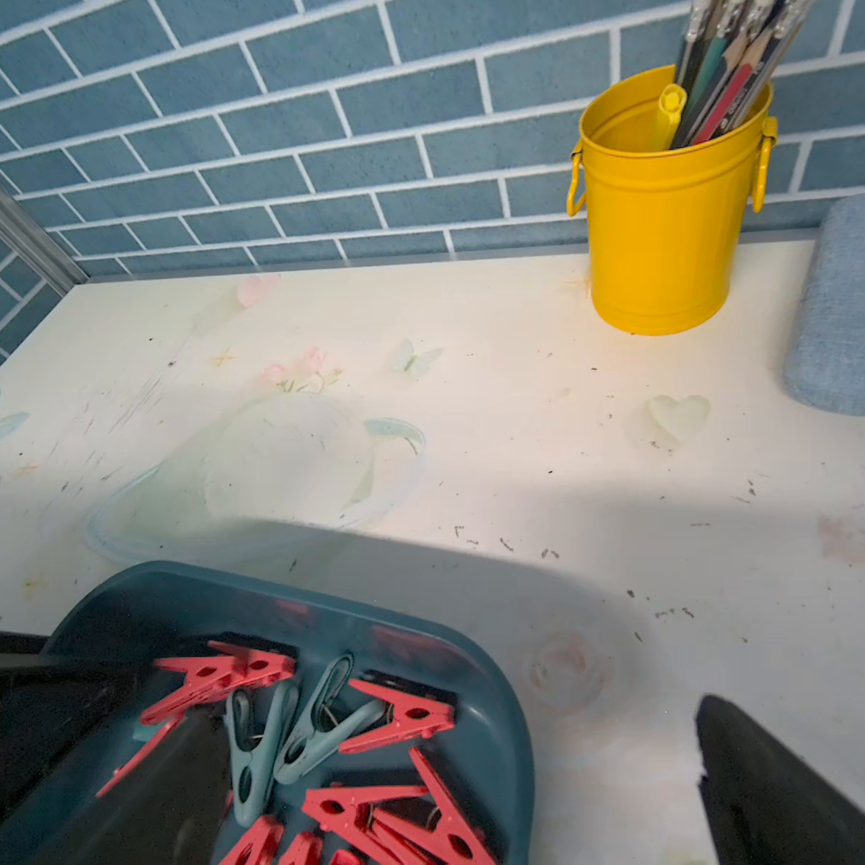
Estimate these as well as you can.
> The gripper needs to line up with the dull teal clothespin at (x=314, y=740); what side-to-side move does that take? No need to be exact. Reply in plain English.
The lateral move that lines the hand up with the dull teal clothespin at (x=314, y=740) is 3 inches to the left.
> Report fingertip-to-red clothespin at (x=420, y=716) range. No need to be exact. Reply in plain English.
Straight-line range from the fingertips to the red clothespin at (x=420, y=716): 6 inches.
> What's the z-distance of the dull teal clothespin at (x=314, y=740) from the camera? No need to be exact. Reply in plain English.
From the viewpoint of this photo, the dull teal clothespin at (x=314, y=740) is 9 inches away.
